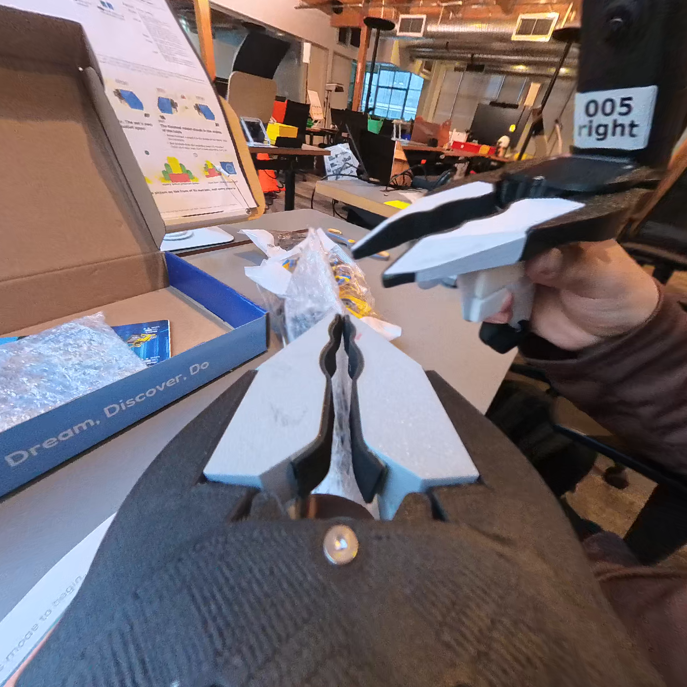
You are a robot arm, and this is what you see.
Input: What is the true 3D distance from the spot at (260, 158) to the spot at (59, 414)?
Output: 92.5 inches.
Input: At what distance from the camera does the spot at (566, 74) appear?
Output: 191.2 inches.
Input: Compare the depth of the spot at (59, 414) and the spot at (117, 270); which is closer to the camera?
Output: The spot at (59, 414).
Input: From the camera, how far is the spot at (260, 158)?
Output: 81.5 inches.
Input: What's the depth of the spot at (303, 526) in this frame?
Output: 2.0 inches.
